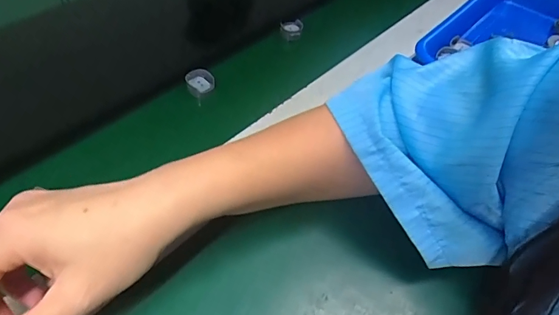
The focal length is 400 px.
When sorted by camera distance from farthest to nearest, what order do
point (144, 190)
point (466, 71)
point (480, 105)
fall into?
1. point (466, 71)
2. point (480, 105)
3. point (144, 190)

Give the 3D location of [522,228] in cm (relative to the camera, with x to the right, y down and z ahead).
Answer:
(13.4, 3.9, 22.3)

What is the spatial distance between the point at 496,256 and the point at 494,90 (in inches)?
4.26

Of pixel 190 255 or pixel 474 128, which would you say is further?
pixel 190 255

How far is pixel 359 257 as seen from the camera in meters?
0.287

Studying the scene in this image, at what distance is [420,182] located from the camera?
0.250 meters

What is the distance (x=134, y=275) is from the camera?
0.681 ft

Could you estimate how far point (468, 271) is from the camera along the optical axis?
27.1 centimetres

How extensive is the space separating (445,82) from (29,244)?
25.7cm

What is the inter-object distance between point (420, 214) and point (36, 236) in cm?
21.2

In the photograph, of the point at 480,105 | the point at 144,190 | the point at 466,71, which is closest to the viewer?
the point at 144,190

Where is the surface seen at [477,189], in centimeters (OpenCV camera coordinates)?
(11.6, 1.9, 23.7)

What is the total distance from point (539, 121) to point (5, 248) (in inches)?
10.73

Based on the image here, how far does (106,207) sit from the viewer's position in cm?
20.5

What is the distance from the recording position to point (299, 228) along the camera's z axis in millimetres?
290

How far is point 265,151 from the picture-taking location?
250mm

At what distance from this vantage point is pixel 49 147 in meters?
0.848

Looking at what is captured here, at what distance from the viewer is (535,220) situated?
8.53 inches

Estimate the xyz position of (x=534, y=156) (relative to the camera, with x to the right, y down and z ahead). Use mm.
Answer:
(133, 0, 211)

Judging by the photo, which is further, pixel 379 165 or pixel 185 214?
pixel 379 165

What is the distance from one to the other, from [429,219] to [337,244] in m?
0.069

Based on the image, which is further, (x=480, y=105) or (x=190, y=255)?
(x=190, y=255)

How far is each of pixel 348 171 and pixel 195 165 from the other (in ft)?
0.328
